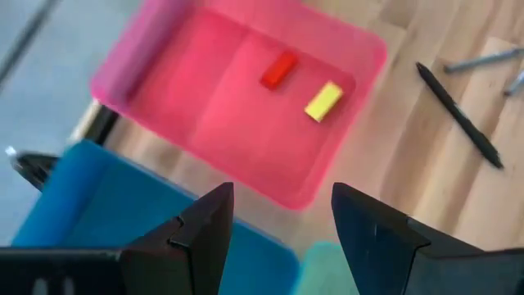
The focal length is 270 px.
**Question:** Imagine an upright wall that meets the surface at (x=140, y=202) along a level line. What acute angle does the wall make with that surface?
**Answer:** 88 deg

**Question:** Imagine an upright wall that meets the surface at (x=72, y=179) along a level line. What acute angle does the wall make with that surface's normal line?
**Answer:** 83 deg

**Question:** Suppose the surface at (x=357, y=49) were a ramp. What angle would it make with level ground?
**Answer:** 89 deg

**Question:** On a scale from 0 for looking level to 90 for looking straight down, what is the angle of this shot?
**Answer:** 78 deg

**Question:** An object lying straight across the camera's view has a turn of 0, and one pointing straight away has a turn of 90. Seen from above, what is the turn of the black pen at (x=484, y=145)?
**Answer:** 60 deg

